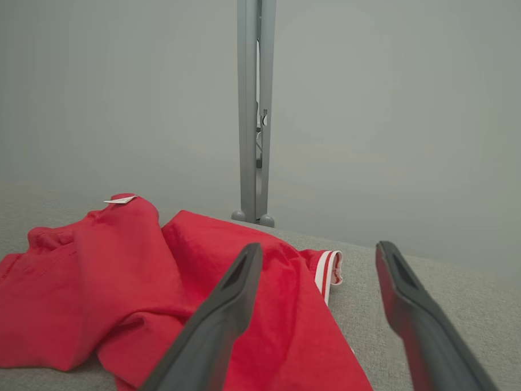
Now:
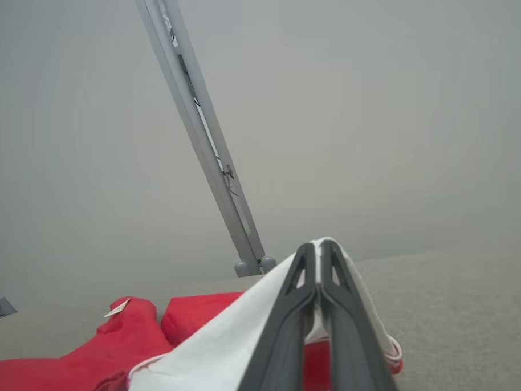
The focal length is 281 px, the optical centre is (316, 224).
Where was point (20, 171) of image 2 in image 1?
[49, 42]
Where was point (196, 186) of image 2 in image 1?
[225, 124]
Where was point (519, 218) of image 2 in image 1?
[520, 268]
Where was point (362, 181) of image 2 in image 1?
[389, 179]
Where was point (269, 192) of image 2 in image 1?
[295, 157]
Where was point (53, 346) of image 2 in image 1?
[31, 222]
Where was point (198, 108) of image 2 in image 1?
[257, 45]
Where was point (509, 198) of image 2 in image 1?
[519, 247]
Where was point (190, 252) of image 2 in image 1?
[192, 188]
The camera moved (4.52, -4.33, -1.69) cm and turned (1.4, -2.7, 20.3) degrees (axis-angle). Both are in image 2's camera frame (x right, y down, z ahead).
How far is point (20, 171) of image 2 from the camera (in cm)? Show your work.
Match in image 1: (49, 42)
Lens distortion: too large to triangulate
Estimated depth ≈ 71.0 cm
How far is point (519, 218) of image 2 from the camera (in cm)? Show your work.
Match in image 1: (520, 268)
Lens distortion: small
Corrected for the turn = (520, 268) rotated by (-1.4, 2.7, -20.3) degrees = (545, 198)
Disparity in x = 545 - 519 = 26 px
Pixels from centre = 545 - 316 = 229 px
Depth = (focal length * move right - pixels from centre * move ahead) / disparity = (281 * 4.52 - 229 * (-1.69)) / 26 = (1270.12 - (-387.01)) / 26 = 1657.13 / 26 = 63.7 cm
